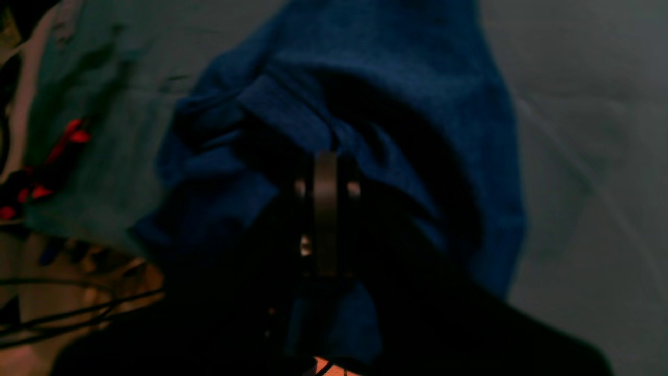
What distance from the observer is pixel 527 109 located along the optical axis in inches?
6.26

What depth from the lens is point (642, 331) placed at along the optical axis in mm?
129

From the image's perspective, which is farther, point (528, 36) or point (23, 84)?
point (23, 84)

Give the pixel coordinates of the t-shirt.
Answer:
(417, 78)

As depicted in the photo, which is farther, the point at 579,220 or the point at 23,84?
the point at 23,84

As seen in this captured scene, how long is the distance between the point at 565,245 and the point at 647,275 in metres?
0.033

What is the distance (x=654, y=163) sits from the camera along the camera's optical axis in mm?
132

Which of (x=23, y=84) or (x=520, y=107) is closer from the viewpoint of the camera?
(x=520, y=107)

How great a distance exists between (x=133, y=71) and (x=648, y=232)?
0.444 metres

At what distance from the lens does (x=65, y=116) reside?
0.378 meters

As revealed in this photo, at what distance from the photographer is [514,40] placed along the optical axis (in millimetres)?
160

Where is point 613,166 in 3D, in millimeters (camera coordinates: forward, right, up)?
(140, 139, 11)

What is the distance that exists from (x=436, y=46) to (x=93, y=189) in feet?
1.294

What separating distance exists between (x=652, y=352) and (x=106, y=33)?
0.552m

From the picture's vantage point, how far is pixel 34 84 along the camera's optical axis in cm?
42.2

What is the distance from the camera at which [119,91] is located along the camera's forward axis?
0.328m

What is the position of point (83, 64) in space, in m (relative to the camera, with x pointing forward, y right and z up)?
(0.367, -0.326, 0.161)

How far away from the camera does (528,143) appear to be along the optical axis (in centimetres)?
15.9
